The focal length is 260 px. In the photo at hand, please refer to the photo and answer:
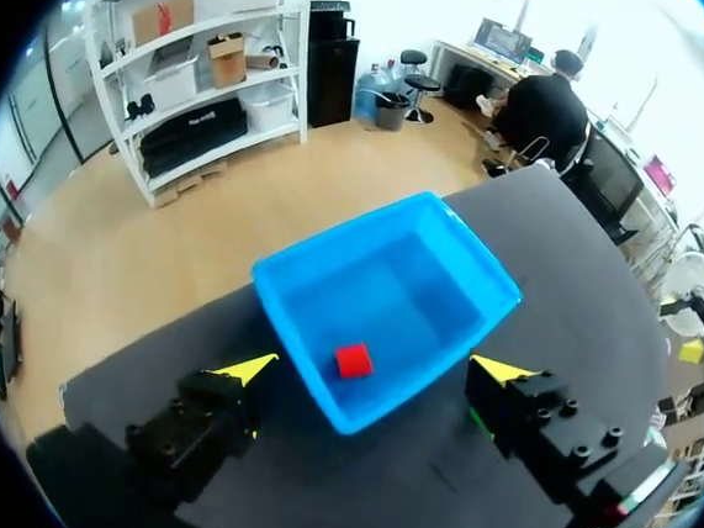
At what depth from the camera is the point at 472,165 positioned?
1697 mm

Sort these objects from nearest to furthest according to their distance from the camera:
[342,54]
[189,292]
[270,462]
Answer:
[270,462]
[189,292]
[342,54]

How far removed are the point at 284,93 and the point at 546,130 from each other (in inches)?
65.55

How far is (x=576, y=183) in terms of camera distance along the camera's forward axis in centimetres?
105.5

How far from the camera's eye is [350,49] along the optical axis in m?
1.291

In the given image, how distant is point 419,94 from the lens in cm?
183.9

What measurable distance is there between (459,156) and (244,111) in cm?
156.6

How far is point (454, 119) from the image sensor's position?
2098 mm

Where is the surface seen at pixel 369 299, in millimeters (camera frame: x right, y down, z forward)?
(19, 40, 294)

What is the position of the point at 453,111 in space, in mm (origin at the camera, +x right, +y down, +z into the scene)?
(1010, -1580, 2195)

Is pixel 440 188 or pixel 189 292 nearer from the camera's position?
pixel 189 292

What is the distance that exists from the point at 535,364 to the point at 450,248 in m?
0.198

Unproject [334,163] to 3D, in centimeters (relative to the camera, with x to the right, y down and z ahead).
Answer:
(-11.4, -62.3, 153.1)

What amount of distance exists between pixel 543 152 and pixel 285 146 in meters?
1.728

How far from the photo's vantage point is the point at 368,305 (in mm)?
290

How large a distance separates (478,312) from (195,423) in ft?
1.017

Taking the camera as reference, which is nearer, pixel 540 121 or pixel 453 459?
pixel 453 459

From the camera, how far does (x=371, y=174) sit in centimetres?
150.5

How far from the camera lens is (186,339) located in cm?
25.5

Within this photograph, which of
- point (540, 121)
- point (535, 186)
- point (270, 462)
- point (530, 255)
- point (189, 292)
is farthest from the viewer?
point (540, 121)

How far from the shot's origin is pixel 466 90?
2026mm

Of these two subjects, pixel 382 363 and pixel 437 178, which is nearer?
pixel 382 363

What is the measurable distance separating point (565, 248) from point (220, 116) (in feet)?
5.773
